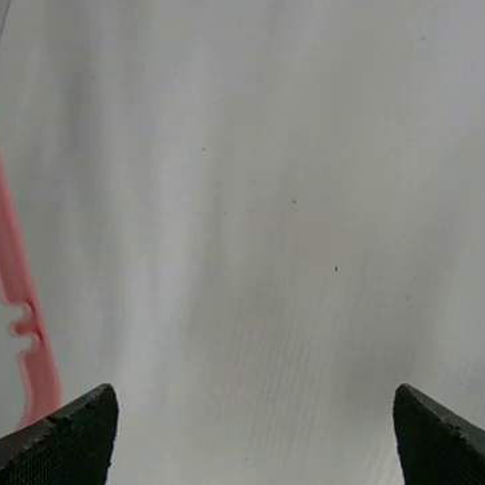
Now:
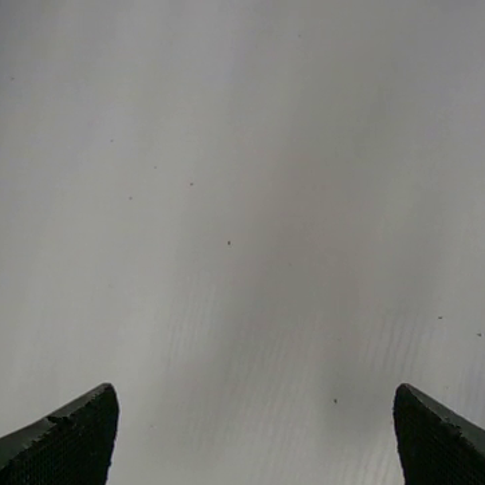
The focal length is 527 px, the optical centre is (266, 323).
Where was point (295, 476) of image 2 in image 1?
out of view
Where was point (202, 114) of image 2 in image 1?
[307, 124]
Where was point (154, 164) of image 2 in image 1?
[251, 177]
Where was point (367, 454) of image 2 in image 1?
out of view
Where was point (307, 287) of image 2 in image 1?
[424, 323]
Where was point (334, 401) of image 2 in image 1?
hidden
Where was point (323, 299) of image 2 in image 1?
[443, 337]
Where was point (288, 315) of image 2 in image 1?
[402, 352]
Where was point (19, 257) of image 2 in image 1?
[101, 270]
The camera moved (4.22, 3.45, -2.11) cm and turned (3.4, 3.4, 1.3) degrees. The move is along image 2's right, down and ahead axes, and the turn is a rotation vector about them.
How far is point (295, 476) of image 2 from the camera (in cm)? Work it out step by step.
Same point in image 1: out of view, so can't triangulate
Depth ≈ 28.8 cm
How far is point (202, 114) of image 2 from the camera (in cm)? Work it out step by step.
Same point in image 1: (307, 124)
Lens distortion: small
Without the rotation = (307, 124) rotated by (-3.4, -3.4, -1.3) degrees = (271, 159)
Disparity in x = 271 − 202 = 69 px
Pixels from centre = 271 − 266 = 5 px
Depth = (focal length × move right − pixels from centre × move ahead) / disparity = (527 × 4.22 − 5 × (-2.11)) / 69 = (2223.94 − (-10.55)) / 69 = 2234.49 / 69 = 32.4 cm
